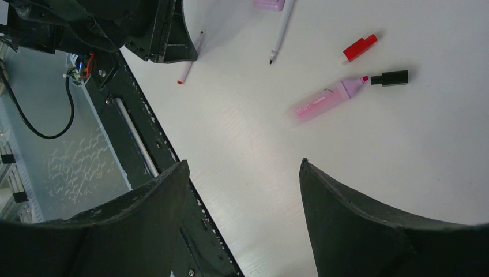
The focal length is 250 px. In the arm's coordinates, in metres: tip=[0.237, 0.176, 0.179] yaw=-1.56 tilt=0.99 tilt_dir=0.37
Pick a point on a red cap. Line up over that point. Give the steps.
Red cap: pixel (360, 47)
Going straight down, the gripper lands at: (312, 153)
Offset right in the image ≈ 0.054 m
Offset up in the image ≈ 0.113 m
Image right, in the arm's axes = (cos(yaw), sin(yaw)) = (cos(-1.56), sin(-1.56)) = (0.011, -1.000)
Image up, in the arm's axes = (-sin(yaw), cos(yaw)) = (1.000, 0.011)
Move = offset right * image right + offset up * image up = 0.054 * (0.011, -1.000) + 0.113 * (1.000, 0.011) = (0.114, -0.053) m
Goal = tip + move = (0.237, 0.176) + (0.114, -0.053) = (0.351, 0.123) m
Length of the move = sqrt(0.114^2 + (-0.053)^2) = 0.126 m
Lined up before moving (within 0.02 m)? 0.126 >= 0.02, so no
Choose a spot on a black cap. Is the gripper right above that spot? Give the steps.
Black cap: pixel (390, 77)
Going straight down, the gripper lands at: (312, 153)
Offset right in the image ≈ 0.082 m
Offset up in the image ≈ 0.079 m
Image right, in the arm's axes = (cos(yaw), sin(yaw)) = (cos(-1.56), sin(-1.56)) = (0.011, -1.000)
Image up, in the arm's axes = (-sin(yaw), cos(yaw)) = (1.000, 0.011)
Move = offset right * image right + offset up * image up = 0.082 * (0.011, -1.000) + 0.079 * (1.000, 0.011) = (0.080, -0.081) m
Goal = tip + move = (0.237, 0.176) + (0.080, -0.081) = (0.317, 0.095) m
Length of the move = sqrt(0.080^2 + (-0.081)^2) = 0.114 m
Lined up (within 0.02 m)? 0.114 >= 0.02, so no
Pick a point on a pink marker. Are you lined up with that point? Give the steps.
Pink marker: pixel (328, 99)
Going straight down, the gripper lands at: (312, 153)
Offset right in the image ≈ 0.023 m
Offset up in the image ≈ 0.061 m
Image right, in the arm's axes = (cos(yaw), sin(yaw)) = (cos(-1.56), sin(-1.56)) = (0.011, -1.000)
Image up, in the arm's axes = (-sin(yaw), cos(yaw)) = (1.000, 0.011)
Move = offset right * image right + offset up * image up = 0.023 * (0.011, -1.000) + 0.061 * (1.000, 0.011) = (0.061, -0.022) m
Goal = tip + move = (0.237, 0.176) + (0.061, -0.022) = (0.298, 0.154) m
Length of the move = sqrt(0.061^2 + (-0.022)^2) = 0.065 m
Lined up (within 0.02 m)? 0.065 >= 0.02, so no
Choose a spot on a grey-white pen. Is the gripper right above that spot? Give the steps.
Grey-white pen: pixel (279, 34)
Going straight down, the gripper lands at: (312, 153)
Offset right in the image ≈ -0.037 m
Offset up in the image ≈ 0.147 m
Image right, in the arm's axes = (cos(yaw), sin(yaw)) = (cos(-1.56), sin(-1.56)) = (0.011, -1.000)
Image up, in the arm's axes = (-sin(yaw), cos(yaw)) = (1.000, 0.011)
Move = offset right * image right + offset up * image up = -0.037 * (0.011, -1.000) + 0.147 * (1.000, 0.011) = (0.147, 0.039) m
Goal = tip + move = (0.237, 0.176) + (0.147, 0.039) = (0.384, 0.215) m
Length of the move = sqrt(0.147^2 + 0.039^2) = 0.152 m
Lined up (within 0.02 m)? 0.152 >= 0.02, so no
